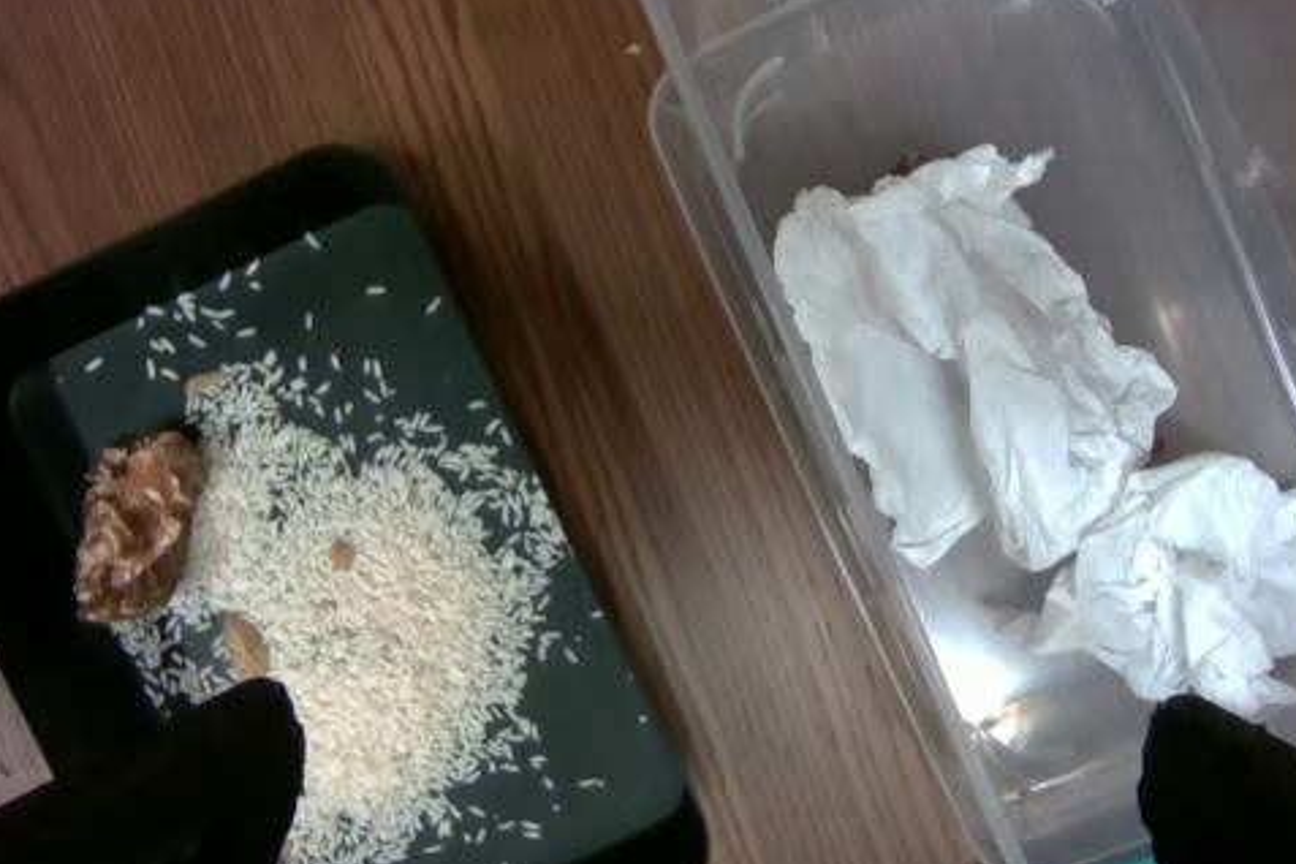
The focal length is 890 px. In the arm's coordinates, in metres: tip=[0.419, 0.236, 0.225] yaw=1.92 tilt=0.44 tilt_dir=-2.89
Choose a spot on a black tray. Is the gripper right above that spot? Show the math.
Black tray: at (1, 417)
Going straight down, the gripper lands at: (695, 497)
Error right in the picture: about -0.249 m
Error up in the picture: about 0.027 m
Picture right, in the arm's axes = (cos(yaw), sin(yaw)) = (cos(1.92), sin(1.92)) = (-0.342, 0.940)
Picture up, in the arm's axes = (-sin(yaw), cos(yaw)) = (-0.940, -0.342)
Move = error right * picture right + error up * picture up = -0.249 * (-0.342, 0.940) + 0.027 * (-0.940, -0.342) = (0.060, -0.243) m
Target = tip + move = (0.419, 0.236) + (0.060, -0.243) = (0.479, -0.007) m
Length of the move = sqrt(0.060^2 + (-0.243)^2) = 0.250 m
Lined up (within 0.02 m)? 0.250 >= 0.02, so no
